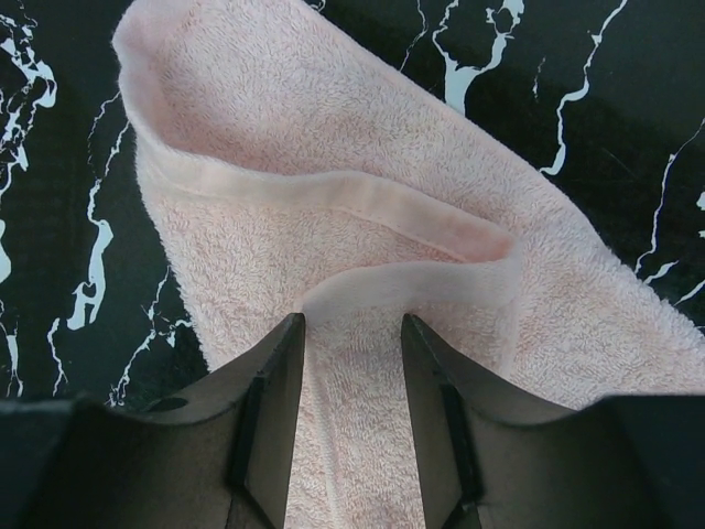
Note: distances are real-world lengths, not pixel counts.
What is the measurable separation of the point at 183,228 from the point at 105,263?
0.165 ft

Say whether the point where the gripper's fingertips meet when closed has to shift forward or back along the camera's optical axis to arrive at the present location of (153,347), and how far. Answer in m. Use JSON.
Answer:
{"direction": "forward", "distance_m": 0.033}

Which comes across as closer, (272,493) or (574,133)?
(272,493)

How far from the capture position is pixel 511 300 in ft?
0.48

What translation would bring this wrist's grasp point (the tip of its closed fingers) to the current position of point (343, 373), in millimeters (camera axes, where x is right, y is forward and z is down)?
(-3, 9, 19)

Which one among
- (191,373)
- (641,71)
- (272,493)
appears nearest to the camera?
(272,493)

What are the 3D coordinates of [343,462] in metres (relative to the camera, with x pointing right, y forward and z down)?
(-0.005, 0.163, 0.073)

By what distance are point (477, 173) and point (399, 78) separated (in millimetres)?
41

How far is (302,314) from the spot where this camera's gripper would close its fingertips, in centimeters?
1.8

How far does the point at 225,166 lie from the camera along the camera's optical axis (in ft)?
0.43

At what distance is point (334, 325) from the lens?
155mm

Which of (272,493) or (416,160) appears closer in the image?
(272,493)

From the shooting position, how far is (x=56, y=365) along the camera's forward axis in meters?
0.19

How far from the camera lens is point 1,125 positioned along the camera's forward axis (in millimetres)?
177

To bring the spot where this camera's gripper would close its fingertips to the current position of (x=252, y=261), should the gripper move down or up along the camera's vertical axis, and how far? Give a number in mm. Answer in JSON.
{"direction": "up", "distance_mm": 22}

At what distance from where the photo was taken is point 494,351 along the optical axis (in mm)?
149

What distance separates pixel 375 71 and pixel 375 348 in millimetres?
96

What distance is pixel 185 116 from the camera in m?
0.15

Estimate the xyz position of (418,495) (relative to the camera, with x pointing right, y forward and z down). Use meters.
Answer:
(0.023, 0.158, 0.083)

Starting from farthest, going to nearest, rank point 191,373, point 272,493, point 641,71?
1. point 191,373
2. point 641,71
3. point 272,493

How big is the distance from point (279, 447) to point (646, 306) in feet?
0.41

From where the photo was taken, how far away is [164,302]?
0.18 m

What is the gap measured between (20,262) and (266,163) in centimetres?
12.4

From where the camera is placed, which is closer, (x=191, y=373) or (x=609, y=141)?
(x=609, y=141)

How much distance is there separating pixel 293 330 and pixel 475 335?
63 millimetres

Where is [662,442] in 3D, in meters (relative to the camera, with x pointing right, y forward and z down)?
(0.023, 0.032, 0.013)

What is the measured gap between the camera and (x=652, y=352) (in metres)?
0.14
